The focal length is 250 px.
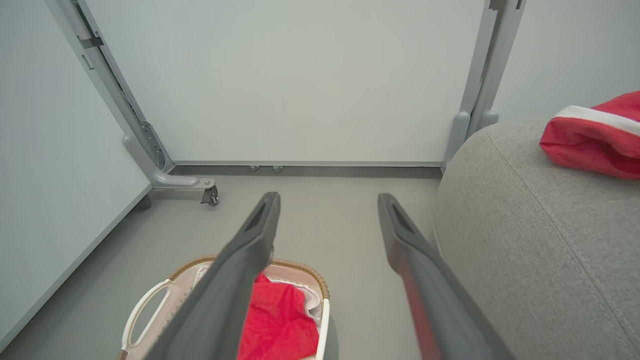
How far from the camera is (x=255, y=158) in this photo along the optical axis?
870 mm

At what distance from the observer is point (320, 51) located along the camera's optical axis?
62.2cm

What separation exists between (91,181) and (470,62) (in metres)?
1.028

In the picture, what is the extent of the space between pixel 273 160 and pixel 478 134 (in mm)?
624

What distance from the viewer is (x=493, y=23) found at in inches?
20.98

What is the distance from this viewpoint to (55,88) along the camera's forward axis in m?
0.540

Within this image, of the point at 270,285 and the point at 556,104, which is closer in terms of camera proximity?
the point at 270,285

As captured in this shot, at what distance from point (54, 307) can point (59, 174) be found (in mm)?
362

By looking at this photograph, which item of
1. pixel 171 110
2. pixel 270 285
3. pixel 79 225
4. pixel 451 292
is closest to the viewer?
pixel 451 292

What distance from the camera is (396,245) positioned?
0.085 metres

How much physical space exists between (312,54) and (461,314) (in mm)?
697

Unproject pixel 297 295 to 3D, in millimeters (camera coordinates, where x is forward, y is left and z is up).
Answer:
(458, 43, -183)

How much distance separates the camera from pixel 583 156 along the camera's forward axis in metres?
0.254

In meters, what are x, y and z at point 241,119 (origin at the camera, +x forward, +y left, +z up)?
(0.778, 0.252, 0.250)

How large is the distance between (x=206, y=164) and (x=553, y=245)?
0.971 metres

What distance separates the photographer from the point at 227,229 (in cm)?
76.2

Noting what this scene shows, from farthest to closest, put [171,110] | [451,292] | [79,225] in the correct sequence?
[171,110] > [79,225] > [451,292]

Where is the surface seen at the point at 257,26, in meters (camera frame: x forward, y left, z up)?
(0.604, 0.157, 0.427)

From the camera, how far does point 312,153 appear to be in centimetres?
82.2

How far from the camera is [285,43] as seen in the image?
620mm

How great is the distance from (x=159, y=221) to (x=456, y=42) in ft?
3.312

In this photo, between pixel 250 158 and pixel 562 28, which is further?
pixel 250 158
